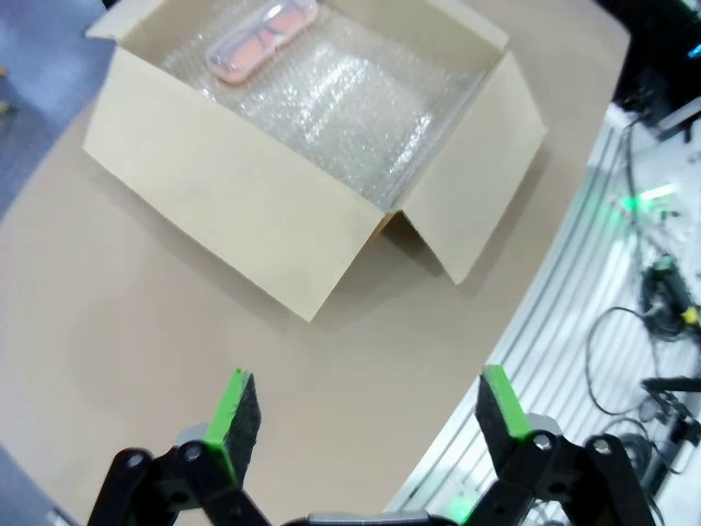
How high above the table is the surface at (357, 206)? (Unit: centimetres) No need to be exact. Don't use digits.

ten centimetres

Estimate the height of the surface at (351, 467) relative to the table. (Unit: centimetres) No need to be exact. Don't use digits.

zero centimetres

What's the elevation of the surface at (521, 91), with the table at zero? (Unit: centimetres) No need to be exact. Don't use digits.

eight centimetres

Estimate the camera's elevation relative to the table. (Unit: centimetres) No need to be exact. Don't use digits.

forty-one centimetres

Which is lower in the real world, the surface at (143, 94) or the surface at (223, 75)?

the surface at (223, 75)

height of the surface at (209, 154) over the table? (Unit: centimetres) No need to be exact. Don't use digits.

eight centimetres

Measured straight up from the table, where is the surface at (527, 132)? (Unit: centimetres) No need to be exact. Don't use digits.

five centimetres

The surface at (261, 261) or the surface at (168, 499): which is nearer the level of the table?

the surface at (261, 261)

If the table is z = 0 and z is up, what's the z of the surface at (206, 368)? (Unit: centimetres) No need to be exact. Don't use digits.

zero centimetres

